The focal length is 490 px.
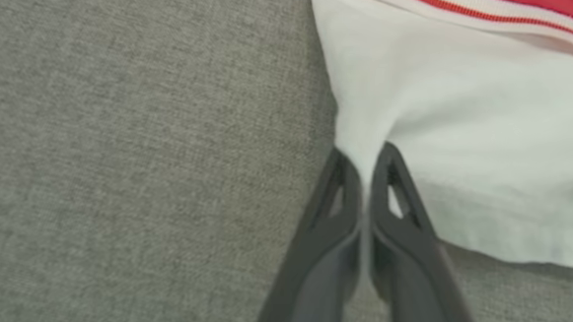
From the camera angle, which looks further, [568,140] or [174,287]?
[568,140]

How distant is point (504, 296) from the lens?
0.448 feet

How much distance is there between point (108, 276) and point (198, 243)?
21mm

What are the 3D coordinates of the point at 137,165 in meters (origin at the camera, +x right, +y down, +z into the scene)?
(-0.037, 0.001, 0.127)

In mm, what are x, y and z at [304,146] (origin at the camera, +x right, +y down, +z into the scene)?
(5, -4, 139)

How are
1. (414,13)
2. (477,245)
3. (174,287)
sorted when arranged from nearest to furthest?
(174,287) < (477,245) < (414,13)

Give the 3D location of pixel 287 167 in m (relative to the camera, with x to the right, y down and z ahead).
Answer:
(0.001, 0.002, 0.136)

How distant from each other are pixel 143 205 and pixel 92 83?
3.7 cm

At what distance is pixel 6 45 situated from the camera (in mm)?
132

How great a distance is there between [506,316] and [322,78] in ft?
0.295

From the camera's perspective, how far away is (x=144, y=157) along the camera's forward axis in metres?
0.128

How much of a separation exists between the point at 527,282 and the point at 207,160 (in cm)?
10.2

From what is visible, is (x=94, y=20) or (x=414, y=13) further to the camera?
(x=414, y=13)

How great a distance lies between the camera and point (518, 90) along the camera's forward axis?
147 mm

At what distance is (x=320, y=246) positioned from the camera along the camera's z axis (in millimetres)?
77

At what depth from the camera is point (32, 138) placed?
0.408ft

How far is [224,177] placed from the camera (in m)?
0.131

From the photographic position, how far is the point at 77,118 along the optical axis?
128mm

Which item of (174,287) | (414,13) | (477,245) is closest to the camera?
(174,287)

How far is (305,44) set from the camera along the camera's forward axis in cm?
15.5

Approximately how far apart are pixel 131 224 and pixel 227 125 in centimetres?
3.6

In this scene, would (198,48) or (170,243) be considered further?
(198,48)
